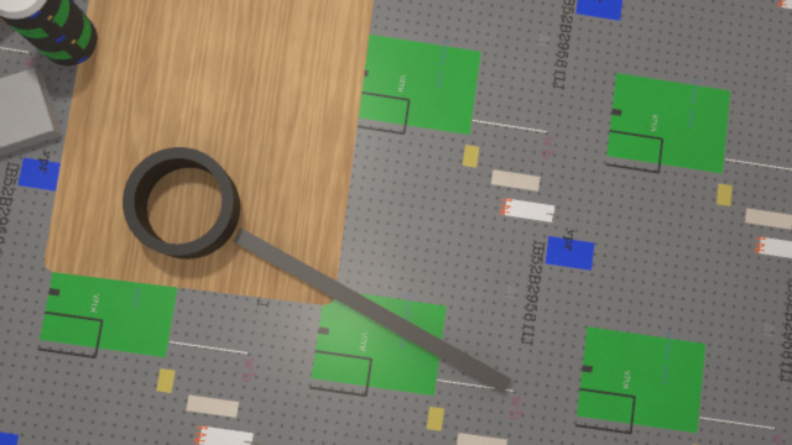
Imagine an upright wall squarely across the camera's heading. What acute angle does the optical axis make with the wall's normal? 83°.
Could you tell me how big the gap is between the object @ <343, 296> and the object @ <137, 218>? 0.2 inches.
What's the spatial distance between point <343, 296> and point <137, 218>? 7.7 inches.
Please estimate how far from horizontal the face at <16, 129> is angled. 0°.
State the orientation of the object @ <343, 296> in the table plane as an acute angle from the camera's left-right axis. 29°.
